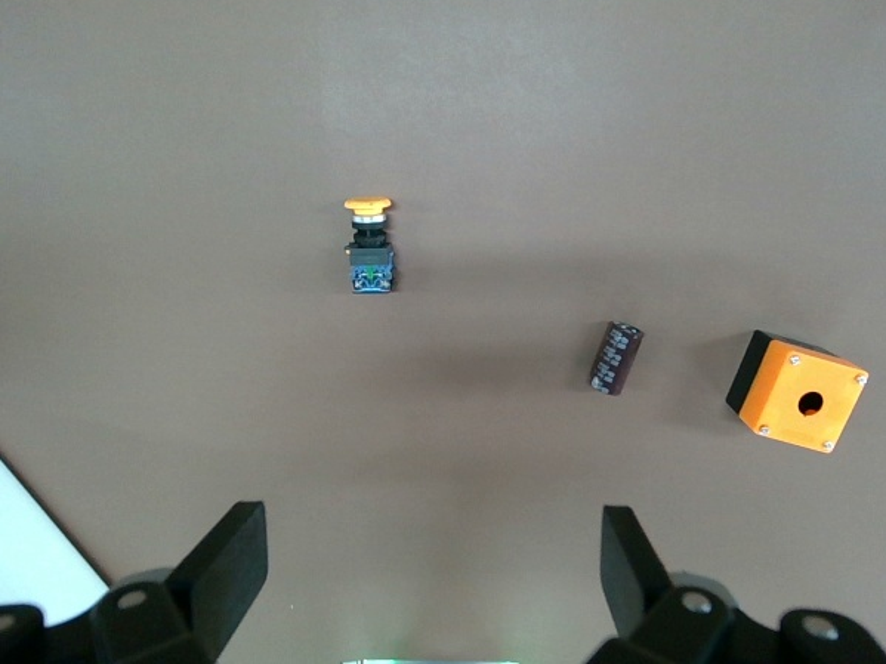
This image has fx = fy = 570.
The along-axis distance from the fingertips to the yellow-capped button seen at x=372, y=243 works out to 332 mm.
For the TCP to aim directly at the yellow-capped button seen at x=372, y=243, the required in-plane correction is 75 mm left and 79 mm up.
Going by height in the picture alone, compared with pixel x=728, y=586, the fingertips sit higher.
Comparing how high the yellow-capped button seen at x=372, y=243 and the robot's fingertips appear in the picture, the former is higher.
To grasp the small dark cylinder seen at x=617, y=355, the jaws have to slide right.
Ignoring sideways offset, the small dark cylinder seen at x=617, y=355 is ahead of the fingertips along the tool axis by 338 mm.
